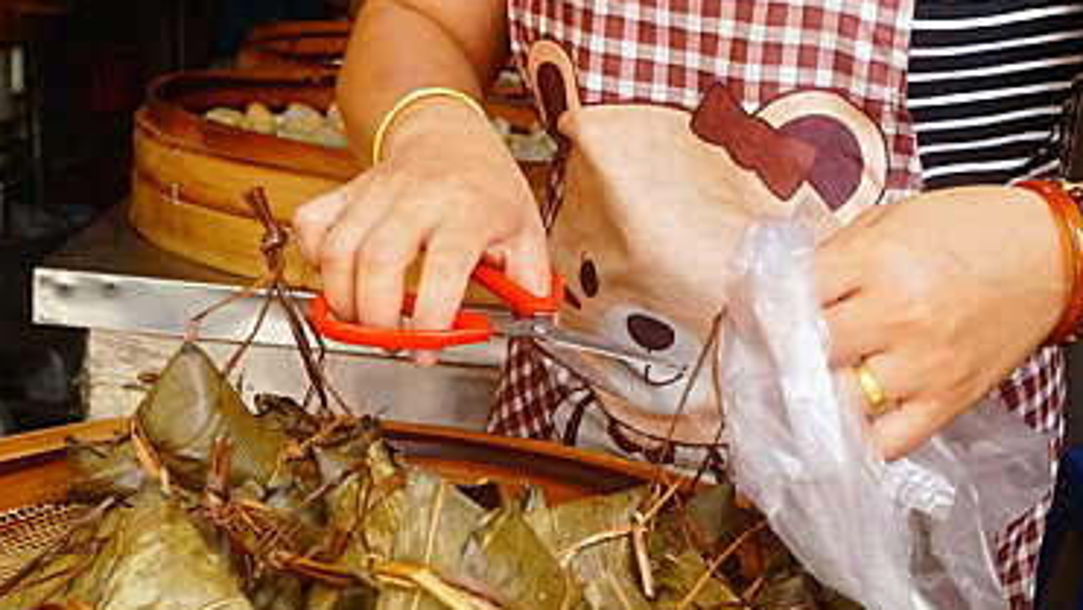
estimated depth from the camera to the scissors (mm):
1075
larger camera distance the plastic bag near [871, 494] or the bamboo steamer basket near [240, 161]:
bamboo steamer basket
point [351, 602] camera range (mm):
1035
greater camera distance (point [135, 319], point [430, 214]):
point [135, 319]
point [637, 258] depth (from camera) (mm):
1281
